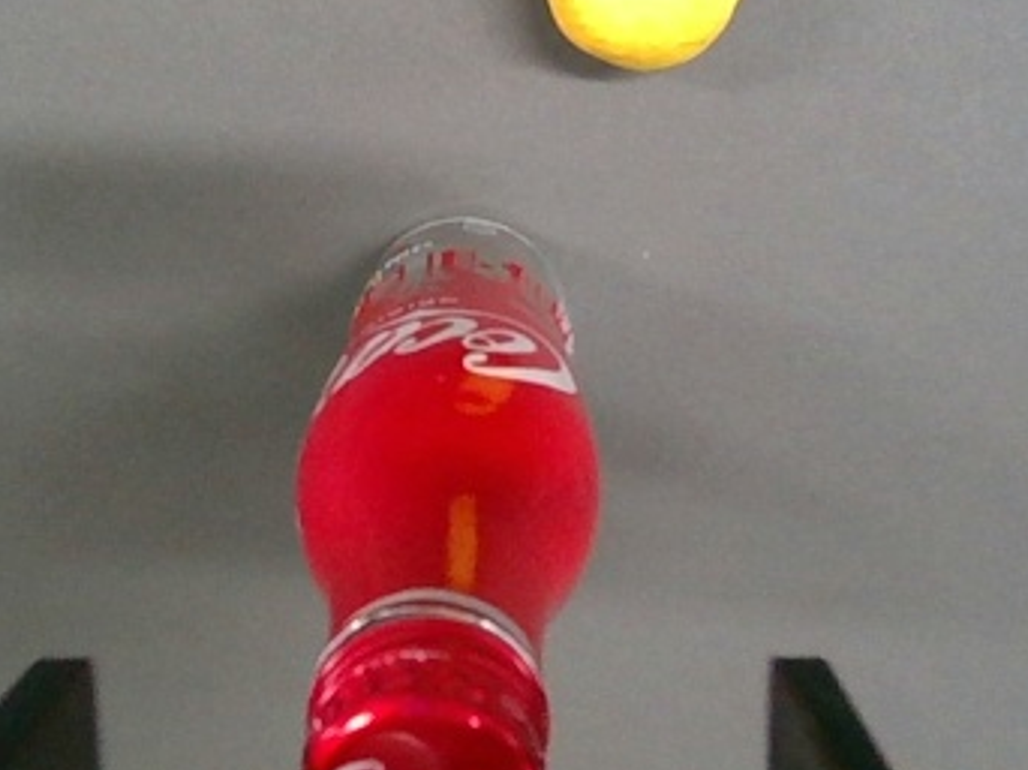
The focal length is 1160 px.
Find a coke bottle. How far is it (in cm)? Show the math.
Pixel: (449, 464)
Edge pixels: (308, 556), (587, 556)
Apparent size = 587 - 308 = 279 px
True size ~ 4.2 cm
Depth = focal length * true size / apparent size = 1160 * 4.2 / 279 = 17.5 cm
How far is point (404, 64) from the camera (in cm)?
27.7
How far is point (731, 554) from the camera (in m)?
0.31
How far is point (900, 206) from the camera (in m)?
0.29
